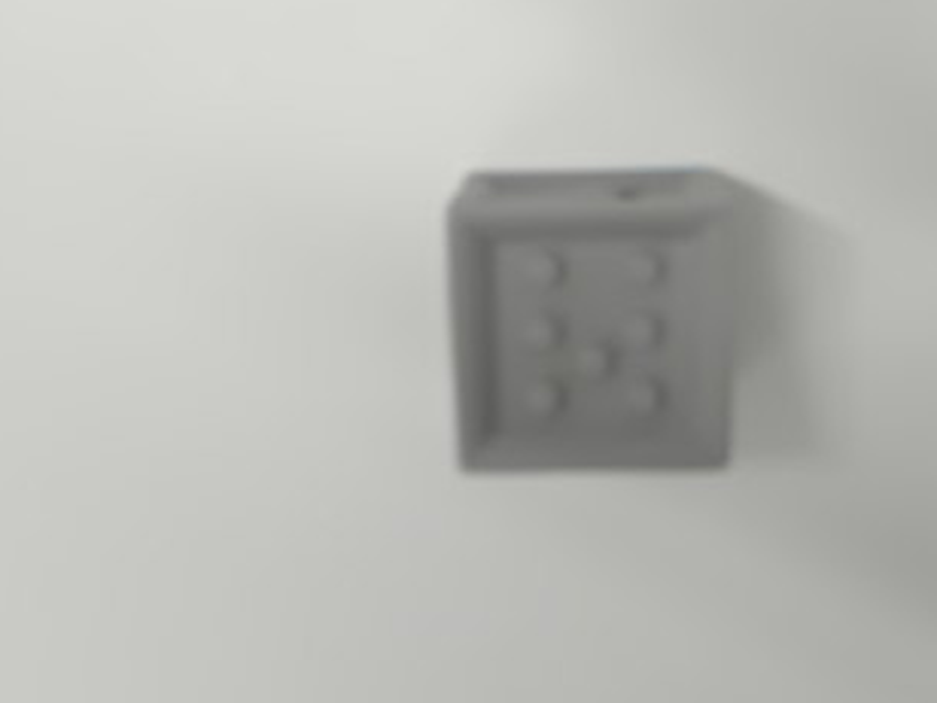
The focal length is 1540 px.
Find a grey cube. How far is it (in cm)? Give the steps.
Position in the image: (591, 275)
Endpoints: (454, 321), (728, 321)
Apparent size = 728 − 454 = 274 px
Real size ≈ 5.3 cm
Depth = focal length × real size / apparent size = 1540 × 5.3 / 274 = 29.8 cm
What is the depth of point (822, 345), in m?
0.35
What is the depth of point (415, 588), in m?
0.37
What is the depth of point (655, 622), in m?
0.37
